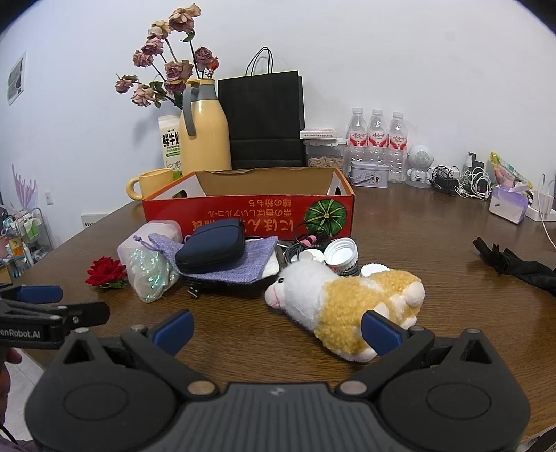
Q1. What's the depth to the point at (216, 330)?
A1. 22.4 cm.

Q2. In this picture, how far from the camera is the point at (310, 315)?
A2. 19.2 cm.

Q3. Compute the depth of the point at (439, 291) in camera coordinates.
A3. 25.5 cm.

